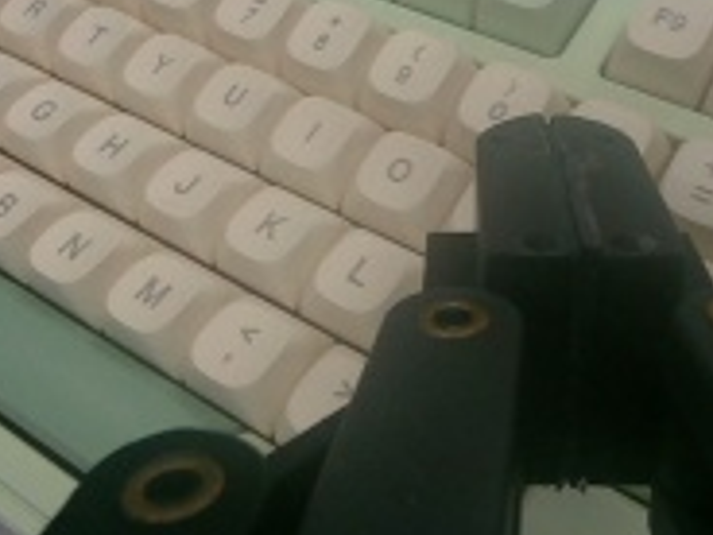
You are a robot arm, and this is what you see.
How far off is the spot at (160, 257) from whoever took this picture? ~14.8 centimeters
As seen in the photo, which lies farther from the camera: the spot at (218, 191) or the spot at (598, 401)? The spot at (218, 191)
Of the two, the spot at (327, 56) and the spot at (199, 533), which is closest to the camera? The spot at (199, 533)
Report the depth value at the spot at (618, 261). ~7.3 centimeters
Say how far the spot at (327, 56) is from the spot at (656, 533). ~10.6 centimeters
